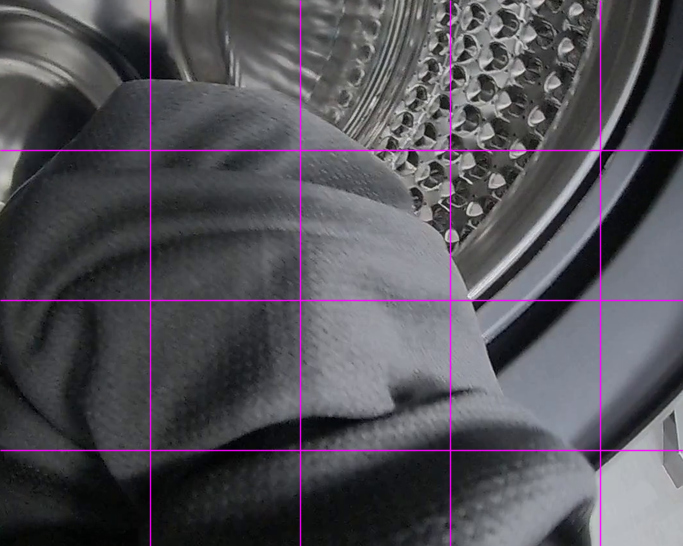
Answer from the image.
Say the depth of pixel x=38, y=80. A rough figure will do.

roughly 141 mm

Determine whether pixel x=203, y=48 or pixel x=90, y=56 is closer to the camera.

pixel x=90, y=56

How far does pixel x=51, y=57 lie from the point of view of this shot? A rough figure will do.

roughly 137 mm

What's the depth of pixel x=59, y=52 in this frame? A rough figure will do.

roughly 137 mm

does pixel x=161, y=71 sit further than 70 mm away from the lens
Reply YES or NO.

YES

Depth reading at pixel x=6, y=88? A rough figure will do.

roughly 132 mm

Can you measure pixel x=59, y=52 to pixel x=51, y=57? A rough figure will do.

roughly 6 mm

